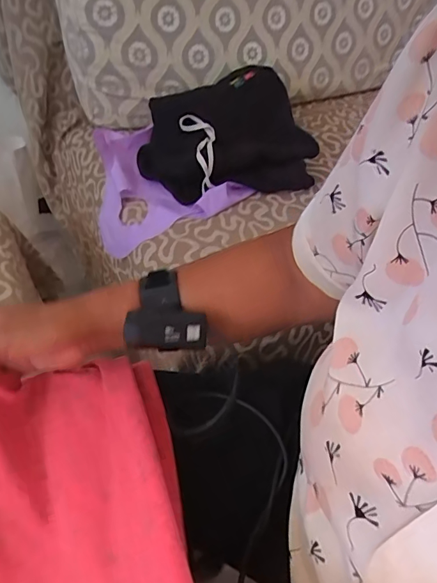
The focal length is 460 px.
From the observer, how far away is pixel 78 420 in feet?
1.367

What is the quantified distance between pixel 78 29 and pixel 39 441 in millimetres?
635

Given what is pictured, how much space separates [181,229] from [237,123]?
210 millimetres

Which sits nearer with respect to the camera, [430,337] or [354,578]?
[430,337]

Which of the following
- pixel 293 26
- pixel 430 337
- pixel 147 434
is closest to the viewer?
pixel 430 337

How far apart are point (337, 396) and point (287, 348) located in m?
0.333

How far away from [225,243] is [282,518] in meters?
0.384

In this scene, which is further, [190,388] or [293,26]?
[293,26]

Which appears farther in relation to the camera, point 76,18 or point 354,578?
point 76,18

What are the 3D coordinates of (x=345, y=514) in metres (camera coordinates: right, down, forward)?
(0.080, 0.140, 0.285)

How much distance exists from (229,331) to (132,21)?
0.599 metres

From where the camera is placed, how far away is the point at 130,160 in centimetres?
79.9

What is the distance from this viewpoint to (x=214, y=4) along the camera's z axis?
80.8cm

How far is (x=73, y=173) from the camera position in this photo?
87.8cm

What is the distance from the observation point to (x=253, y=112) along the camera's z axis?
761 mm

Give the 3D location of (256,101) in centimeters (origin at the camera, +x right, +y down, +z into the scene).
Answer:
(6.4, -32.0, 76.7)

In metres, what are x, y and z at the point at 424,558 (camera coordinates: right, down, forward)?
(0.109, 0.141, 0.242)

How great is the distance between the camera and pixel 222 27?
2.697 feet

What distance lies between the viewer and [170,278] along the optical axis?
43.1cm

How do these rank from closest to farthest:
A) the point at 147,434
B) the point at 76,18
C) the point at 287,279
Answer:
the point at 147,434 < the point at 287,279 < the point at 76,18

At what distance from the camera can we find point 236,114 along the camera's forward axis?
757mm

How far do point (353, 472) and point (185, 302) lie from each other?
202 millimetres

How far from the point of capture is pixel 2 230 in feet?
2.390
